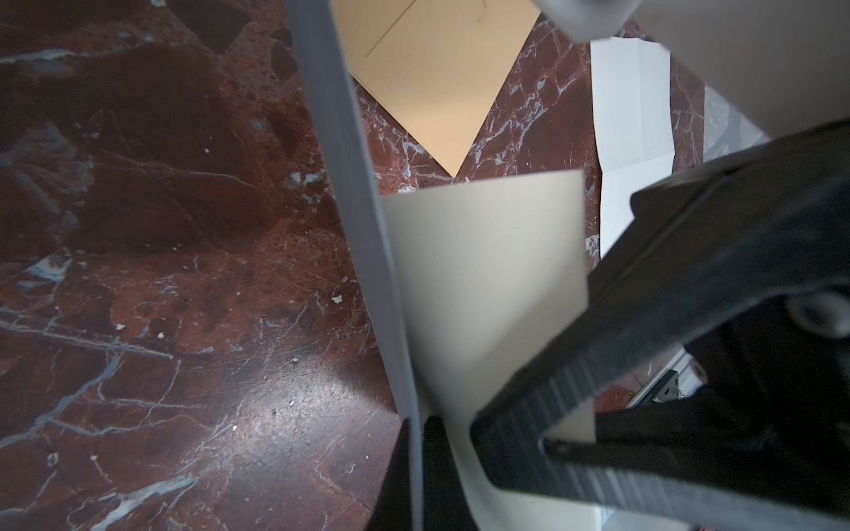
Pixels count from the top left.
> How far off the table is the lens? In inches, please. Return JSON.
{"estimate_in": 7.4}
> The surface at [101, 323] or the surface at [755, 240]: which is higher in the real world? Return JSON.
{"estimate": "surface at [755, 240]"}
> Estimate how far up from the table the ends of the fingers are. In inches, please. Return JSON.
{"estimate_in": 4.5}
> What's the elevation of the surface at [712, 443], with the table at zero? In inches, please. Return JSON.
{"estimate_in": 6.7}
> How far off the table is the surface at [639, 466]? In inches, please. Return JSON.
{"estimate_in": 6.5}
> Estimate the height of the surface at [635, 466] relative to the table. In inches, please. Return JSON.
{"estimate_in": 6.5}
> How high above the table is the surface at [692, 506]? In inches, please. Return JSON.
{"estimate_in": 6.8}
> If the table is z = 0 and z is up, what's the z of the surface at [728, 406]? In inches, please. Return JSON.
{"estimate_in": 6.7}
